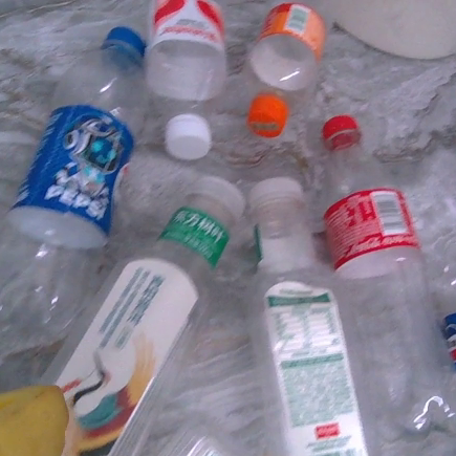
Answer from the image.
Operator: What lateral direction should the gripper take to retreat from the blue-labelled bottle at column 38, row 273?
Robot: right
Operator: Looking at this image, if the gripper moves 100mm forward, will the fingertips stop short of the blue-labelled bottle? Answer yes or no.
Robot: yes
